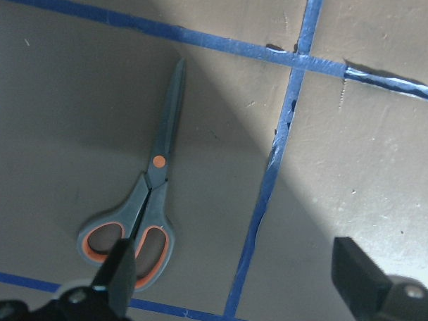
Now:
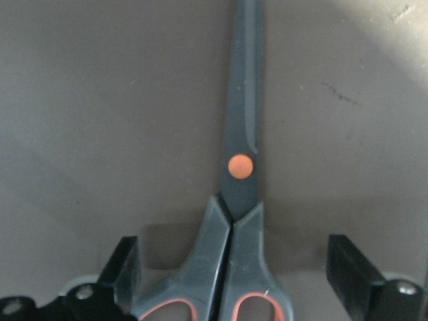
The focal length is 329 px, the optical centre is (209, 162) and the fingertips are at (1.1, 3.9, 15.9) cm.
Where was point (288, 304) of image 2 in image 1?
[172, 235]
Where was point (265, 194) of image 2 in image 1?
[170, 178]
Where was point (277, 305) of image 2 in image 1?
[166, 235]
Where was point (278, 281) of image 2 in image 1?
[169, 223]
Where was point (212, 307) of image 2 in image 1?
[133, 229]
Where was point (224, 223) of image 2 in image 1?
[146, 188]
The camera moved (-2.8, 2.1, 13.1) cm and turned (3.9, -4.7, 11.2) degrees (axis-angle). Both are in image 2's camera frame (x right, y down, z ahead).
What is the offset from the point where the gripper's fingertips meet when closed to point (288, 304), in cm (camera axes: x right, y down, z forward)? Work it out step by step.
Match in image 1: (172, 235)
Lens distortion: small
Without the rotation = (172, 235) rotated by (-3.9, 4.7, -11.2) degrees = (216, 262)
Parallax in x = 216 - 288 = -72 px
Pixels from centre = 216 - 209 = 7 px
Depth = (focal length · move right - pixels from centre · move ahead) / parallax = (329 · (-2.8) - 7 · 13.1) / (-72) = (-921.2 - 91.7) / (-72) = -1012.9 / (-72) = 14.1 cm
Right of the camera = (x - centre x) · depth / focal length = (288 - 209) · 14.1 / 329 = 3.4 cm
Down from the camera = (y - centre y) · depth / focal length = (304 - 162) · 14.1 / 329 = 6.1 cm
From the fingertips = (right, down, depth) - fingertips = (3.4, 6.1, 14.1) - (1.1, 3.9, 15.9) = (2.3, 2.2, -1.8) cm
Between the fingers? maybe
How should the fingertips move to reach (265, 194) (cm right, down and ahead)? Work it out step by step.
Match in image 1: (170, 178)
Lens distortion: small
Without the rotation = (170, 178) rotated by (-3.9, 4.7, -11.2) degrees = (203, 205)
Parallax in x = 203 - 265 = -62 px
Pixels from centre = 203 - 209 = -6 px
Depth = (focal length · move right - pixels from centre · move ahead) / parallax = (329 · (-2.8) - (-6) · 13.1) / (-62) = (-921.2 - (-78.6)) / (-62) = -842.6 / (-62) = 13.6 cm
Right of the camera = (x - centre x) · depth / focal length = (265 - 209) · 13.6 / 329 = 2.3 cm
Down from the camera = (y - centre y) · depth / focal length = (194 - 162) · 13.6 / 329 = 1.3 cm
From the fingertips = (right, down, depth) - fingertips = (2.3, 1.3, 13.6) - (1.1, 3.9, 15.9) = (1.2, -2.6, -2.3) cm
Between the fingers? no
